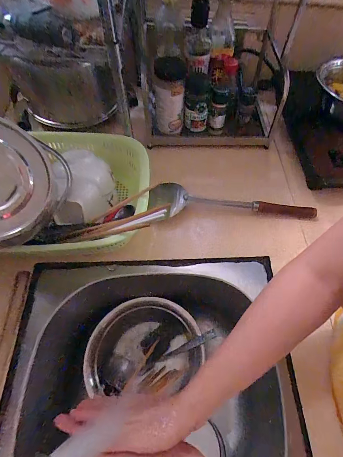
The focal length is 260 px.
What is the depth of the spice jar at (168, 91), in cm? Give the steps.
Opposite edges: (170, 56), (170, 135)
True span ~ 17.7 cm
Apparent span = 135 - 56 = 79 px
Depth = focal length * true span / apparent span = 260 * 17.7 / 79 = 58.3 cm
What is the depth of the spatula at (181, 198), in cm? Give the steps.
Opposite edges: (147, 206), (315, 208)
True span ~ 34.3 cm
Apparent span = sqrt((315 - 147)**2 + (208 - 206)**2) = 168 px
Depth = focal length * true span / apparent span = 260 * 34.3 / 168 = 53.1 cm
